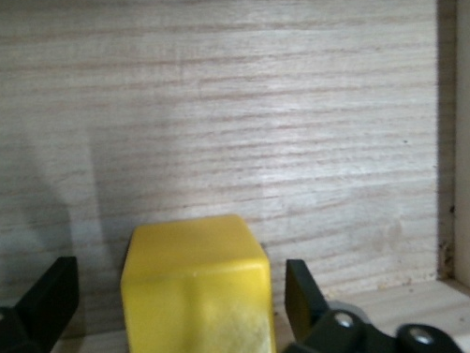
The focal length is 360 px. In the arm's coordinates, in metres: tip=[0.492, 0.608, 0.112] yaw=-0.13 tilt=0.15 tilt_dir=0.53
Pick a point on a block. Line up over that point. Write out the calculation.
Block: at (195, 286)
Going straight down, the gripper lands at: (185, 269)
Offset right in the image ≈ 0.001 m
Offset up in the image ≈ 0.010 m (as if seen from straight overhead; perspective puts the point's pixel below the landing spot)
Image right, in the arm's axes = (cos(yaw), sin(yaw)) = (cos(-0.13), sin(-0.13)) = (0.992, -0.130)
Image up, in the arm's axes = (-sin(yaw), cos(yaw)) = (0.130, 0.992)
Move = offset right · image right + offset up · image up = 0.001 · (0.992, -0.130) + 0.010 · (0.130, 0.992) = (0.002, 0.010) m
New position = tip + move = (0.492, 0.608) + (0.002, 0.010) = (0.494, 0.618) m
Distance to move = √(0.002² + 0.010²) = 0.010 m
Lined up already (within 0.02 m)? 0.010 < 0.02, so yes
